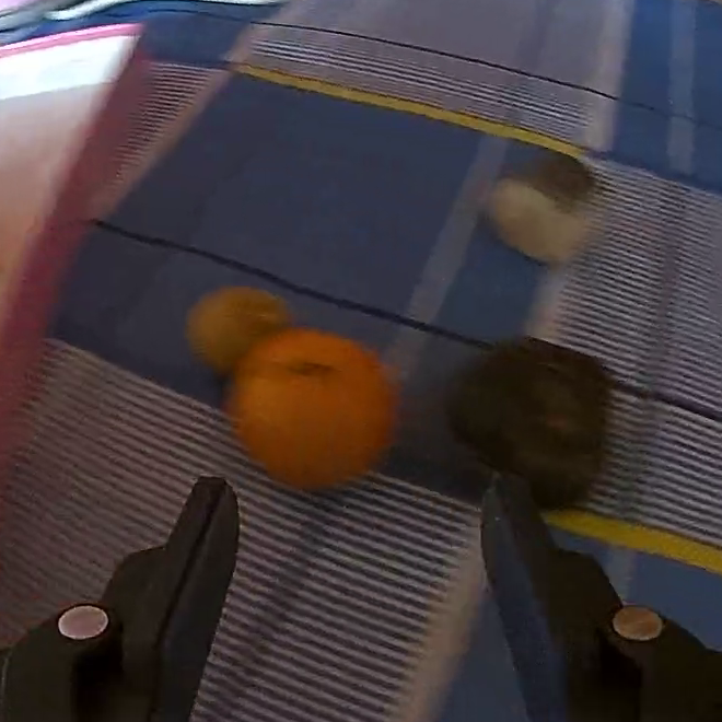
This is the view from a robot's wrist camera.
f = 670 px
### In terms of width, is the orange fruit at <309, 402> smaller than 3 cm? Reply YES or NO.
NO

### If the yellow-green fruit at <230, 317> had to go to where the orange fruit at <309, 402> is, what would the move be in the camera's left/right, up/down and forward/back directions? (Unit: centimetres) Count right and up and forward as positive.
[2.5, -2.0, -3.1]

